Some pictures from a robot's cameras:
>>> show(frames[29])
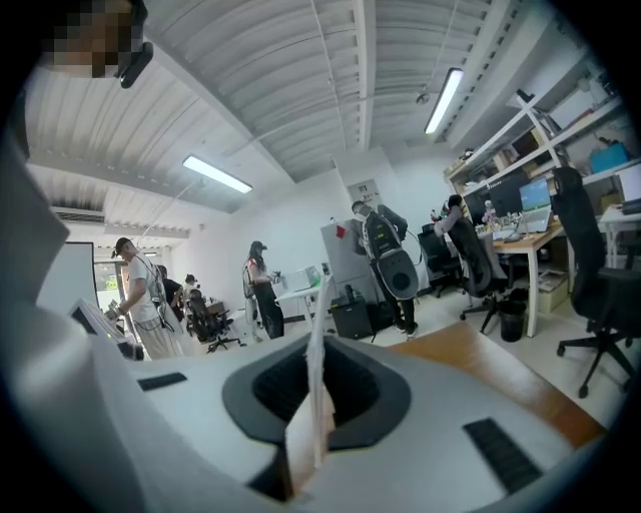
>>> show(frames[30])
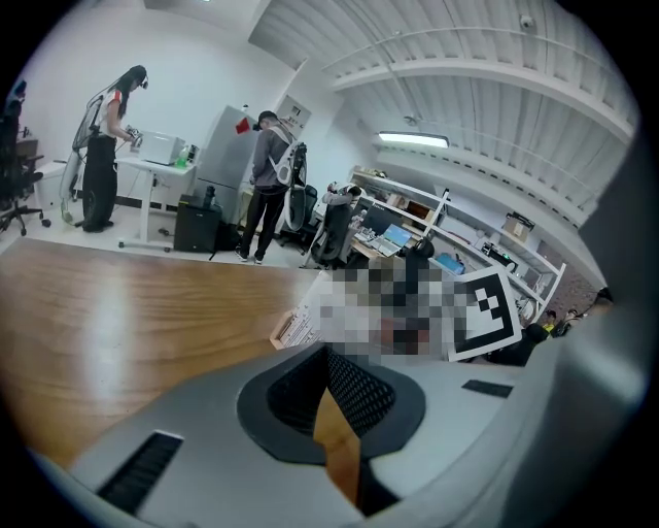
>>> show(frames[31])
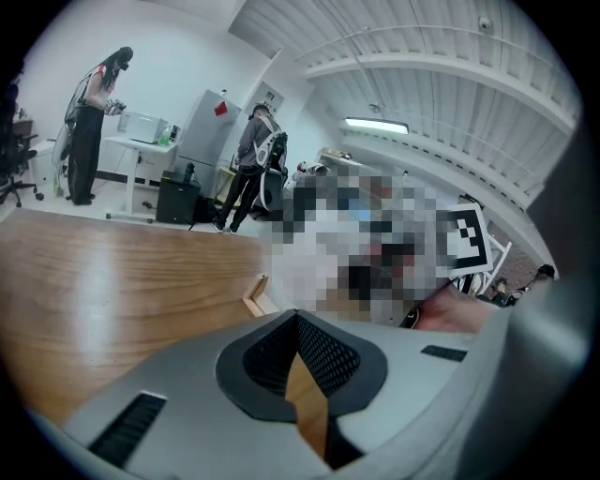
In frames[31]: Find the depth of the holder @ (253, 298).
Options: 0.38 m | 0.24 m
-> 0.24 m
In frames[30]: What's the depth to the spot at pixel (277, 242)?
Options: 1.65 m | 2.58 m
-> 2.58 m
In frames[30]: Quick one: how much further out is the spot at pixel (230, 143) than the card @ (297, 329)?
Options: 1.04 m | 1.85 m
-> 1.04 m
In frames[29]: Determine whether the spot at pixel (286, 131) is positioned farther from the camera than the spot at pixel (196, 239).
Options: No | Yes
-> No
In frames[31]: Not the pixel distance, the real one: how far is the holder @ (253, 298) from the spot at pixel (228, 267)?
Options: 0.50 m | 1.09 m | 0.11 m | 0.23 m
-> 0.11 m
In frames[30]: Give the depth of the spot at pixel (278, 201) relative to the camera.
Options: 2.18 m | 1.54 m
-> 1.54 m
